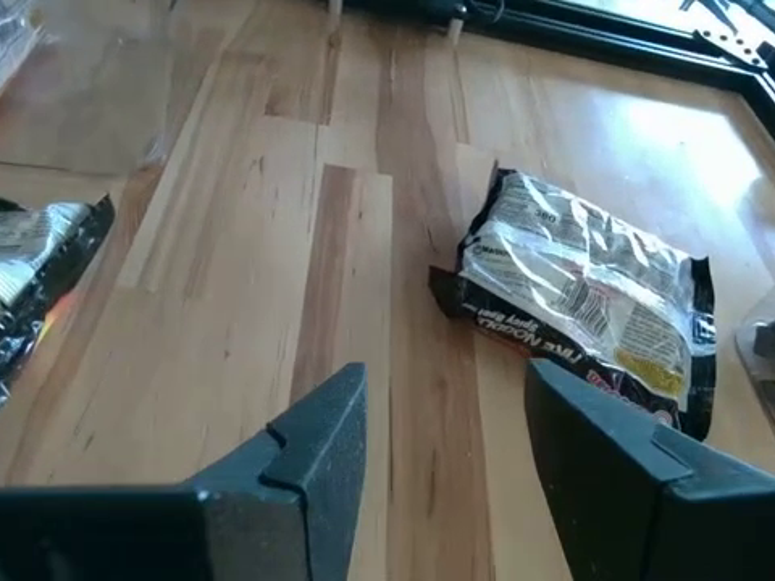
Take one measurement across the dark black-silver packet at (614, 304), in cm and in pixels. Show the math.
True size ~ 13.9 cm
Endpoints: (468, 231), (712, 353)
Size in the image = sqrt((712 - 468)**2 + (353 - 231)**2) = 273 px
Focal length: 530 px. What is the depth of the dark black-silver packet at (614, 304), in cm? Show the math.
Depth = focal length * true size / size in the image = 530 * 13.9 / 273 = 27.0 cm
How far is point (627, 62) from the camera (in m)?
0.51
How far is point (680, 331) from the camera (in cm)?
26.6
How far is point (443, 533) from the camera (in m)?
0.21
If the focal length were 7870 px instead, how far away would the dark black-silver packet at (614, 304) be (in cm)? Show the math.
Depth = focal length * true size / size in the image = 7870 * 13.9 / 273 = 400.7 cm
